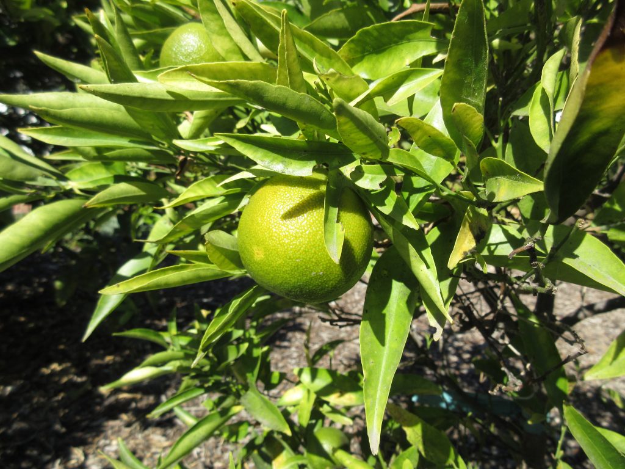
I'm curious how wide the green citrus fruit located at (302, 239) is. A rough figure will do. 63 millimetres
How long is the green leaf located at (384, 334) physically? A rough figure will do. 98 millimetres
